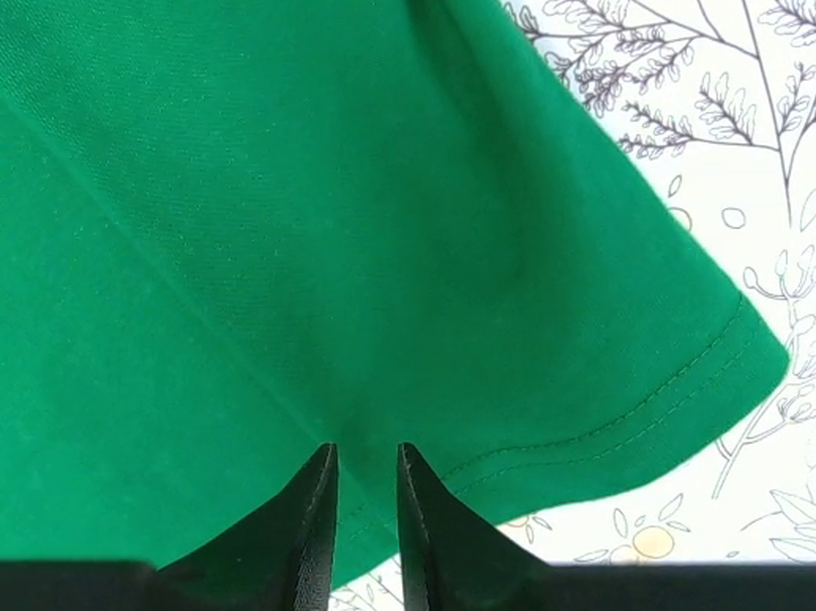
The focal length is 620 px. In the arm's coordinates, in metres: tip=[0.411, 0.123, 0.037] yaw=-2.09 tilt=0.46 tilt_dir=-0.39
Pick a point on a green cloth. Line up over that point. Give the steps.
Green cloth: at (182, 228)
Spot straight below the gripper: (371, 414)
Offset right in the image ≈ -0.047 m
Offset up in the image ≈ 0.050 m
Image right, in the arm's axes = (cos(yaw), sin(yaw)) = (cos(-2.09), sin(-2.09)) = (-0.496, -0.868)
Image up, in the arm's axes = (-sin(yaw), cos(yaw)) = (0.868, -0.496)
Move = offset right × image right + offset up × image up = -0.047 × (-0.496, -0.868) + 0.050 × (0.868, -0.496) = (0.067, 0.016) m
Target = tip + move = (0.411, 0.123) + (0.067, 0.016) = (0.478, 0.139) m
Length of the move = √(0.067² + 0.016²) = 0.069 m
Lined up before the move (within 0.02 m)? 0.069 ≥ 0.02, so no
